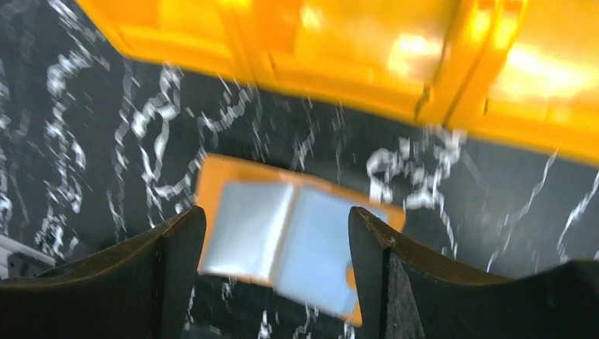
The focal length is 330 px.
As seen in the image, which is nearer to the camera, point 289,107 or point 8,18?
point 289,107

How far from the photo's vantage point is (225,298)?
31.4 cm

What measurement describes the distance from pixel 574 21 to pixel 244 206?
0.759 ft

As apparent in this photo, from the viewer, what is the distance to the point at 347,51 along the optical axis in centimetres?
23.0

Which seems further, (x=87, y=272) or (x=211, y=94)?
(x=211, y=94)

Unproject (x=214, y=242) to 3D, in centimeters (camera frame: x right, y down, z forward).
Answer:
(-6.6, 5.7, 25.6)

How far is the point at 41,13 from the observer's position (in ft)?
1.021

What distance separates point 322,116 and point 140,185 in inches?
7.58

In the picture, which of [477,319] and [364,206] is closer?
[477,319]

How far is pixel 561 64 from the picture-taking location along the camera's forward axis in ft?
0.636

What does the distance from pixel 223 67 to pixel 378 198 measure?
145 mm

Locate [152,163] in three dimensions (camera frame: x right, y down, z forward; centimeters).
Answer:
(-13.7, -0.6, 30.7)

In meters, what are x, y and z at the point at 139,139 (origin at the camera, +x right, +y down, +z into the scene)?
(-0.149, -0.028, 0.306)

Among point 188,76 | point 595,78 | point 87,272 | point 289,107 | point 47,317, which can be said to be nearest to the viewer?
point 47,317

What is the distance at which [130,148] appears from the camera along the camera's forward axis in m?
0.312

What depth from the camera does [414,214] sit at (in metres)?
0.243

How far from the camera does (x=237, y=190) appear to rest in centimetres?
24.1

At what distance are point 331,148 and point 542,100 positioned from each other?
13.3 centimetres

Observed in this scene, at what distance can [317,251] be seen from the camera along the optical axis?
26.0cm

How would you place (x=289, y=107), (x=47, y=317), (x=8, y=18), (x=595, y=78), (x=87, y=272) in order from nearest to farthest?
(x=47, y=317), (x=87, y=272), (x=595, y=78), (x=289, y=107), (x=8, y=18)

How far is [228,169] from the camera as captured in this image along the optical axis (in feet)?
0.794

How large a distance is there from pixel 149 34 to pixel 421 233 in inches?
9.39

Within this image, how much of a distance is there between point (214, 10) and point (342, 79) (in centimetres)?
8.0
